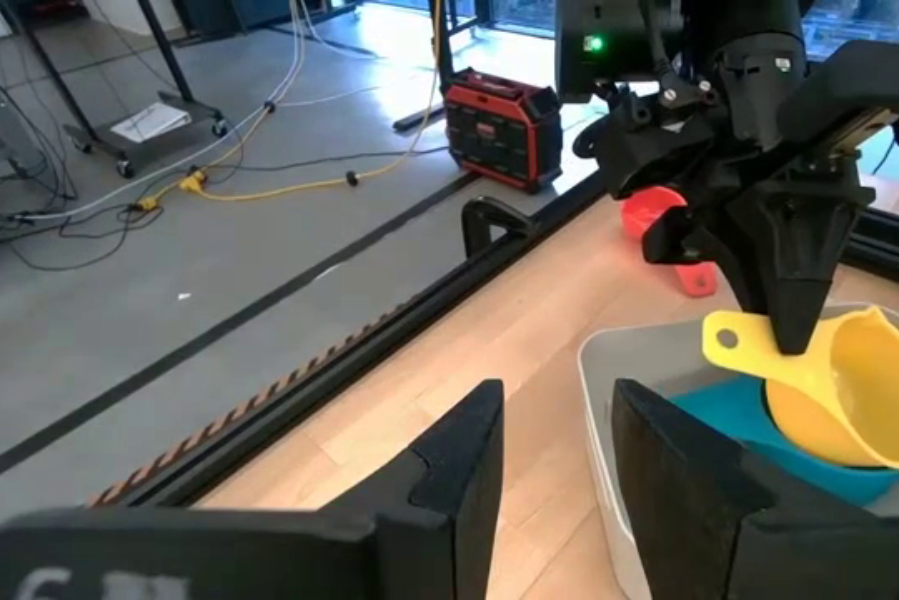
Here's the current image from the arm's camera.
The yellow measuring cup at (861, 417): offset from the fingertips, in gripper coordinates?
You'd move 178 mm right, 97 mm down and 151 mm forward.
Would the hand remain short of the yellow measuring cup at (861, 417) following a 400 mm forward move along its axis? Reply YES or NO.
NO
